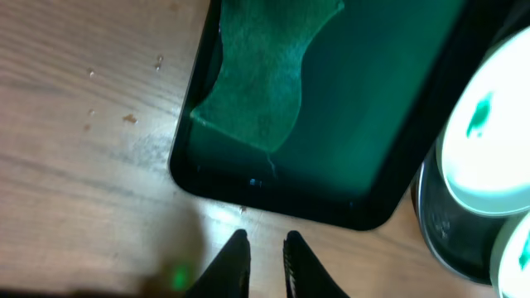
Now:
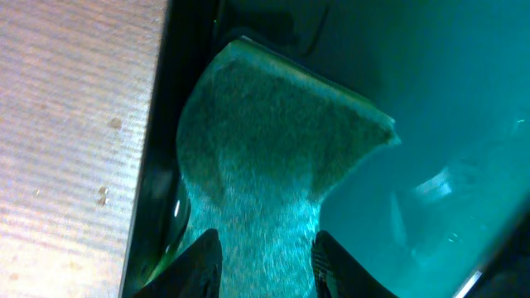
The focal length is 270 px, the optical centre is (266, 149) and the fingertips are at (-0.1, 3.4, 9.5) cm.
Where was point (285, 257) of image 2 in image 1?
[281, 89]
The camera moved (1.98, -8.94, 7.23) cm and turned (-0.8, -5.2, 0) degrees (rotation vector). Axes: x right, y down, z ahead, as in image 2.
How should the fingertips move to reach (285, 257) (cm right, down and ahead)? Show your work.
Match in image 1: (281, 89)
Lens distortion: small
Without the rotation = (281, 89) rotated by (0.8, 5.2, 0) degrees = (306, 84)
Parallax in y = 84 - 257 = -173 px
Pixels from centre = 84 - 149 = -65 px
Depth = (focal length · move down - pixels from centre · move ahead) / parallax = (270 · (-8.94) - (-65) · 7.23) / (-173) = (-2413.8 - (-469.95)) / (-173) = -1943.85 / (-173) = 11.2 cm
Right of the camera = (x - centre x) · depth / focal length = (285 - 266) · 11.2 / 270 = 0.8 cm
Down from the camera = (y - centre y) · depth / focal length = (257 - 149) · 11.2 / 270 = 4.5 cm
Offset = (right, down, depth) - fingertips = (0.8, 4.5, 11.2) - (-0.1, 3.4, 9.5) = (0.9, 1.1, 1.7) cm
Would closing now pinch that exact spot? maybe
